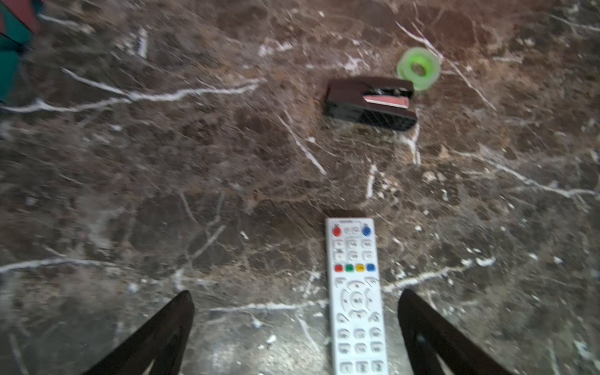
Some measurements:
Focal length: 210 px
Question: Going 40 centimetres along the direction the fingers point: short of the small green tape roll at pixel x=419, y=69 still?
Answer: no

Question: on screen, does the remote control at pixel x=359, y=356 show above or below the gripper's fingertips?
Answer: below

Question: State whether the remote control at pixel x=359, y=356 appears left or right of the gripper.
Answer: right

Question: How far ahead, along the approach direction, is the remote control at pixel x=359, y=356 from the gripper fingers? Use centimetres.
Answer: 4.2 centimetres

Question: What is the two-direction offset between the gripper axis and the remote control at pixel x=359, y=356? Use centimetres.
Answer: right by 6.1 centimetres, down by 13.1 centimetres

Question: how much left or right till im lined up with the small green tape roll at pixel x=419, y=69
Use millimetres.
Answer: right by 168 millimetres

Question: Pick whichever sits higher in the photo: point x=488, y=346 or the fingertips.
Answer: the fingertips

